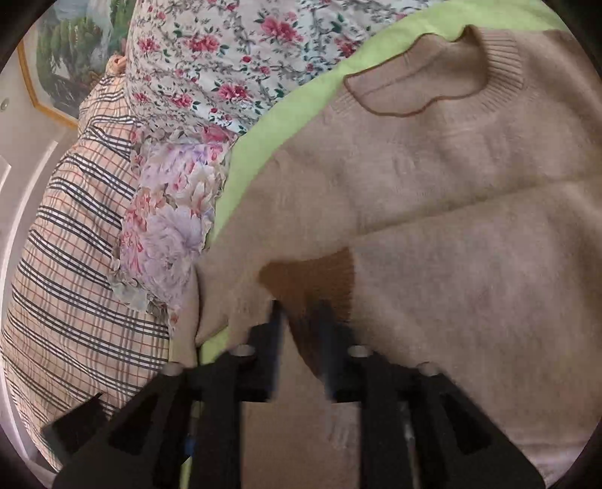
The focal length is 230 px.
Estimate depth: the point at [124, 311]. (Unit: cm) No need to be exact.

39

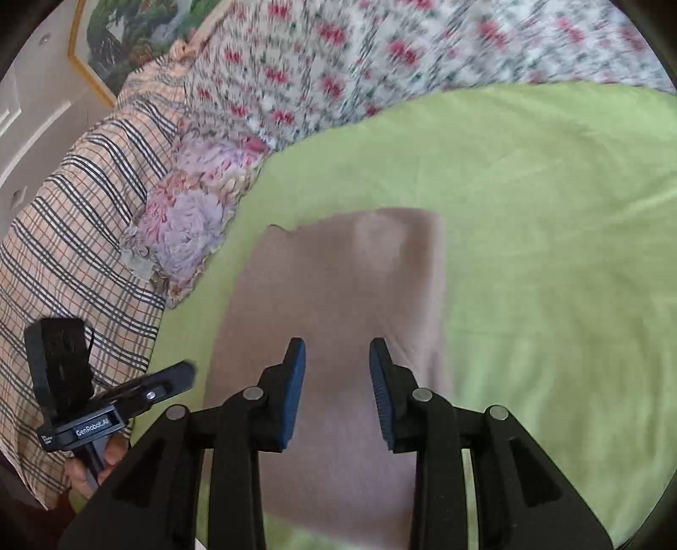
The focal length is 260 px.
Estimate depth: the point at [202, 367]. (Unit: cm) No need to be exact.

31

